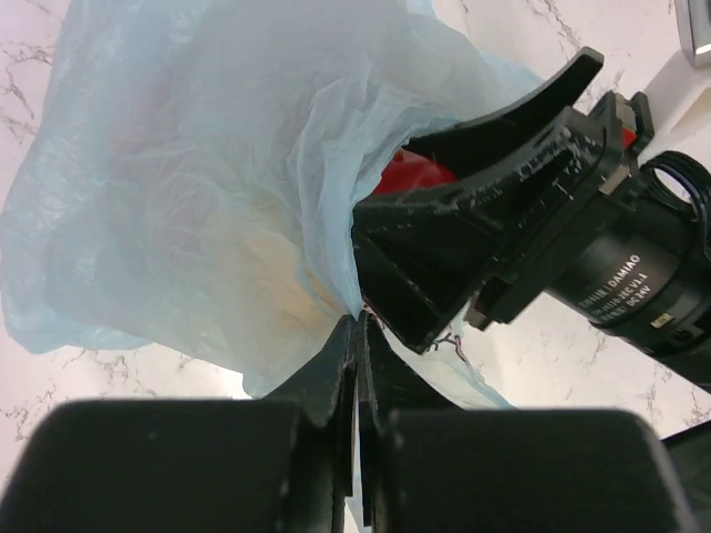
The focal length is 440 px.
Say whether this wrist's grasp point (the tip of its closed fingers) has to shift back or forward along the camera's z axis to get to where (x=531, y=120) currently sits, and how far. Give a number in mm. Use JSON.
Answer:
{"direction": "forward", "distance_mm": 45}

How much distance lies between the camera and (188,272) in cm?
30.9

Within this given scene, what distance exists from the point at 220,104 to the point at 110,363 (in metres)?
0.212

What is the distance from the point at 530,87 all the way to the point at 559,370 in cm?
25.6

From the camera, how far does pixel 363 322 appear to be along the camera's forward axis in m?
0.136

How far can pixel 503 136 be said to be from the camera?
0.203 metres

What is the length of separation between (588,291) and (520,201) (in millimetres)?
60

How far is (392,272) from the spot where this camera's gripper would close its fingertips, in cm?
2.8

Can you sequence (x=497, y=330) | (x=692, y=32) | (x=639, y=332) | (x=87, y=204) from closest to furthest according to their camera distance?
(x=692, y=32), (x=639, y=332), (x=87, y=204), (x=497, y=330)

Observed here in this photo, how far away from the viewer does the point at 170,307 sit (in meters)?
0.311

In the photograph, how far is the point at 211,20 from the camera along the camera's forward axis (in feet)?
1.038

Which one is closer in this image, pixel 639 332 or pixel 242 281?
pixel 639 332

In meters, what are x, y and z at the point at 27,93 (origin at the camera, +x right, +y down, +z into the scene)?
(-0.241, -0.126, 0.310)

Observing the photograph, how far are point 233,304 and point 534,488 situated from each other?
303 mm

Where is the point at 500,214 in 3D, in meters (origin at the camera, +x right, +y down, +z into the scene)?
(0.041, -0.016, 0.129)

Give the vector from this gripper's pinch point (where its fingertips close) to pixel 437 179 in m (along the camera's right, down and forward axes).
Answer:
(0.039, -0.063, 0.070)

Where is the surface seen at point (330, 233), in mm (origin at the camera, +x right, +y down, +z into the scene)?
(-13, -14, 181)

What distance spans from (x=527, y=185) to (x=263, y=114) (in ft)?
0.808

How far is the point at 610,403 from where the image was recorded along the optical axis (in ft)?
1.353

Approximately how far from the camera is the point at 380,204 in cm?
15.8

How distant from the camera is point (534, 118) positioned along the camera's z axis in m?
0.194

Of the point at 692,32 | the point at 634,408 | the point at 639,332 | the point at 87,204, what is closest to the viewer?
the point at 692,32

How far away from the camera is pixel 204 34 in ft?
1.039

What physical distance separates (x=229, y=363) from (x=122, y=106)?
203mm

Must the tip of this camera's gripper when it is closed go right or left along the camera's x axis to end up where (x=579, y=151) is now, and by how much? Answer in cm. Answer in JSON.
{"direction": "right", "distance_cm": 5.6}

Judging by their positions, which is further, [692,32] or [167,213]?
[167,213]

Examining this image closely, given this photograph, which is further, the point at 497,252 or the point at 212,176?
the point at 212,176
